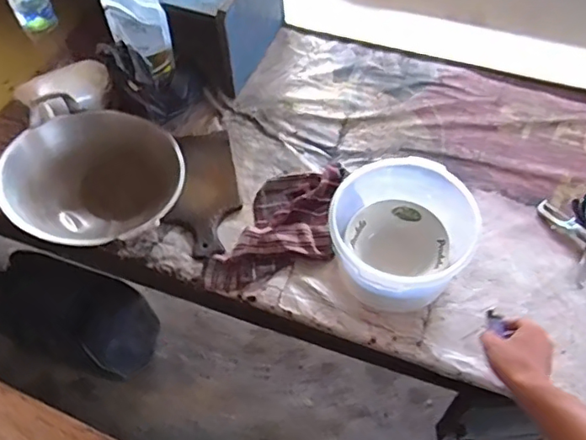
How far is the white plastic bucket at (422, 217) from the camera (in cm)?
84.3
